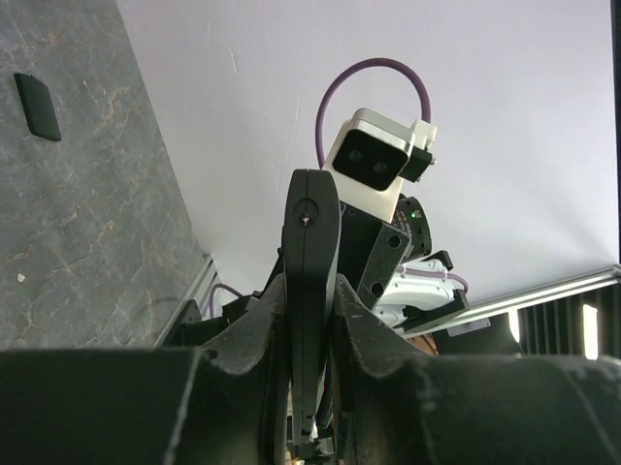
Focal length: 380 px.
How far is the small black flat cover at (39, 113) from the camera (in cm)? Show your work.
Actual size ≈ 6.2 cm
Edge pixels: (28, 75), (47, 140)
Size in the image = √((47 - 28)² + (140 - 75)²) = 68 px
Distance = focal length × actual size / size in the image = 380 × 6.2 / 68 = 34.6 cm
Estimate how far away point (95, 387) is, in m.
0.031
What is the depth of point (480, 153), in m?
0.807
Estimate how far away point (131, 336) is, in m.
0.424
